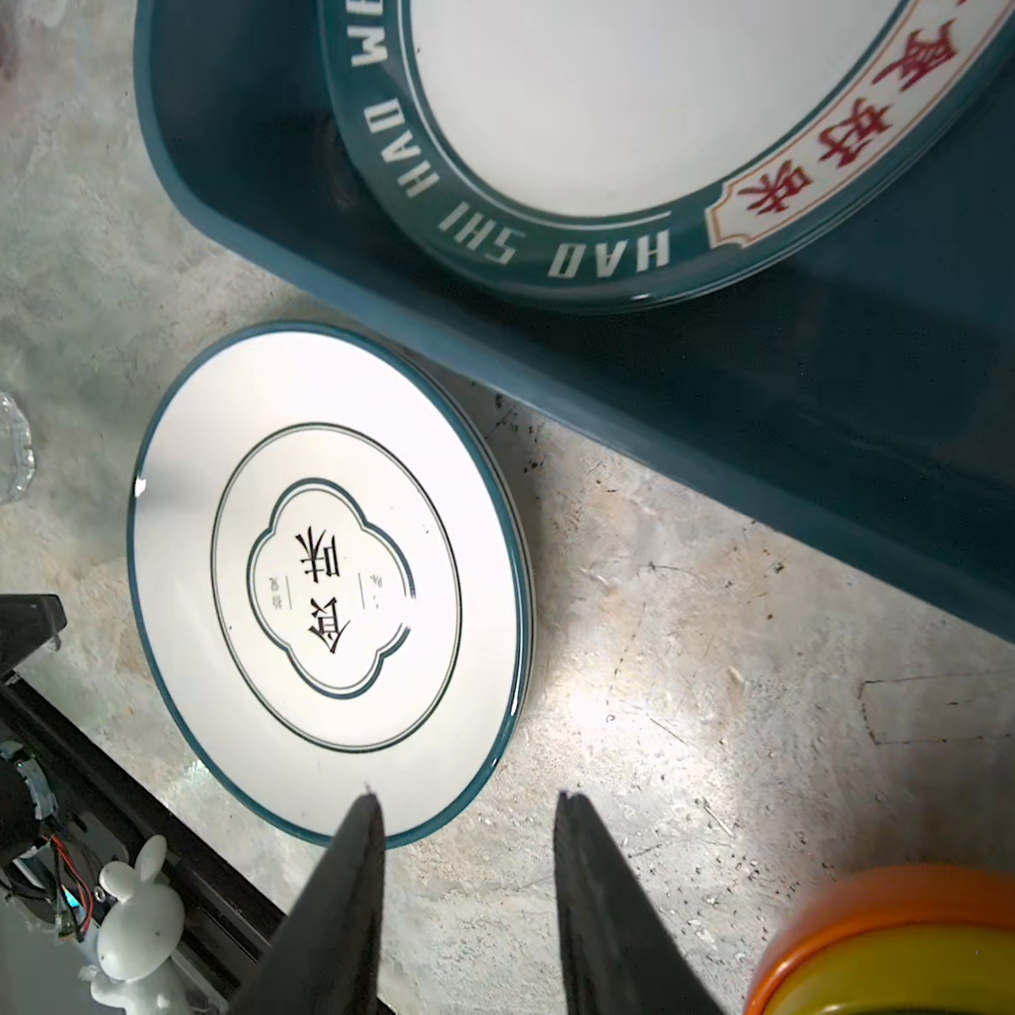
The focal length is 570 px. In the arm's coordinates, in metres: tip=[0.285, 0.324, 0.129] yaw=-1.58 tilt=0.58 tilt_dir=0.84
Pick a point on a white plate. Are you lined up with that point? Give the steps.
White plate: at (328, 573)
Spot straight below the gripper: (612, 615)
Gap right in the picture ≈ -0.119 m
Gap up in the picture ≈ 0.005 m
Picture right, in the arm's axes = (cos(yaw), sin(yaw)) = (cos(-1.58), sin(-1.58)) = (-0.009, -1.000)
Picture up, in the arm's axes = (-sin(yaw), cos(yaw)) = (1.000, -0.009)
Move = gap right × picture right + gap up × picture up = -0.119 × (-0.009, -1.000) + 0.005 × (1.000, -0.009) = (0.006, 0.119) m
Goal = tip + move = (0.285, 0.324) + (0.006, 0.119) = (0.291, 0.443) m
Length of the move = √(0.006² + 0.119²) = 0.119 m
Lined up (within 0.02 m)? 0.119 ≥ 0.02, so no
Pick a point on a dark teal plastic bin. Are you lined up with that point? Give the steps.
Dark teal plastic bin: at (965, 396)
Spot straight below the gripper: (612, 615)
Gap right in the picture ≈ 0.092 m
Gap up in the picture ≈ 0.070 m
Picture right, in the arm's axes = (cos(yaw), sin(yaw)) = (cos(-1.58), sin(-1.58)) = (-0.009, -1.000)
Picture up, in the arm's axes = (-sin(yaw), cos(yaw)) = (1.000, -0.009)
Move = gap right × picture right + gap up × picture up = 0.092 × (-0.009, -1.000) + 0.070 × (1.000, -0.009) = (0.069, -0.093) m
Goal = tip + move = (0.285, 0.324) + (0.069, -0.093) = (0.354, 0.231) m
Length of the move = √(0.069² + (-0.093)²) = 0.116 m
Lined up (within 0.02 m)? 0.116 ≥ 0.02, so no
